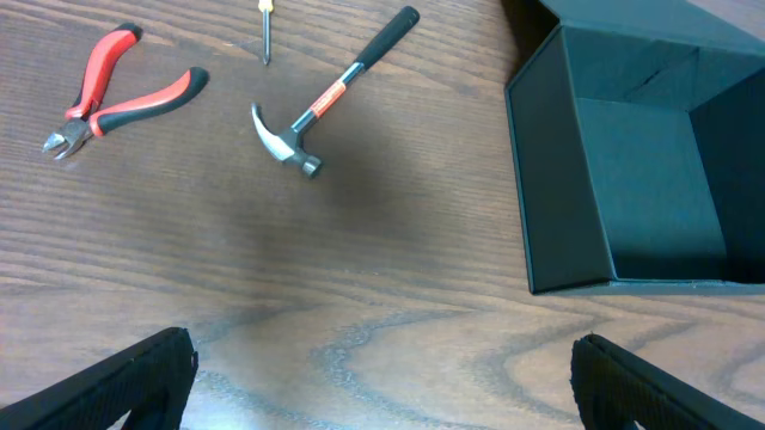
the pliers seen at (89, 123) ahead of fingertips along the gripper's axis = 0.18 m.
left or right from the fingertips to the pliers seen at (89, 123) = Left.
required vertical fingertip shift to the screwdriver seen at (267, 55), wrist frame = Up: 0.05 m.
the hammer seen at (282, 143) lateral displacement from the fingertips = Left: 0.07 m.
the screwdriver seen at (267, 55) lateral displacement from the fingertips = Left: 0.09 m.
Up/down (gripper camera) from the gripper axis to the pliers seen at (89, 123) = Up.
axial distance tip to the screwdriver seen at (267, 55) = 0.25 m.
